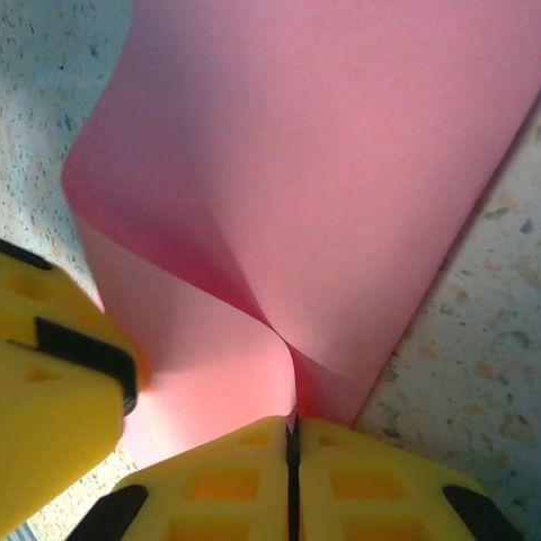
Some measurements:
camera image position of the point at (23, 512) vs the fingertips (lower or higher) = lower
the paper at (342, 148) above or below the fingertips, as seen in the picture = above
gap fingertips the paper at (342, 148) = 6.0 centimeters
